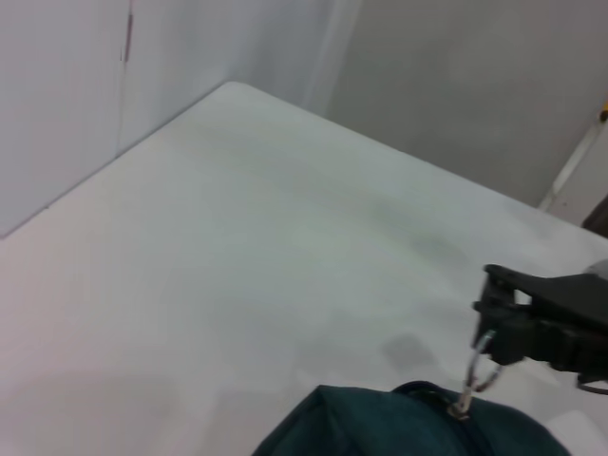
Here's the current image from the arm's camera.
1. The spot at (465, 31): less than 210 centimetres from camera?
Yep
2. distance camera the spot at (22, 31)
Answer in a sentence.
From the lens, the spot at (22, 31) is about 36.5 centimetres away.
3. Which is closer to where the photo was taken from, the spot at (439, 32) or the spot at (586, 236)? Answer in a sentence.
Looking at the spot at (439, 32) and the spot at (586, 236), what sits nearer the lens is the spot at (586, 236).
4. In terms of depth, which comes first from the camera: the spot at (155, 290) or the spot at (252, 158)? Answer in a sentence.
Measured from the camera, the closer of the spot at (155, 290) and the spot at (252, 158) is the spot at (155, 290).
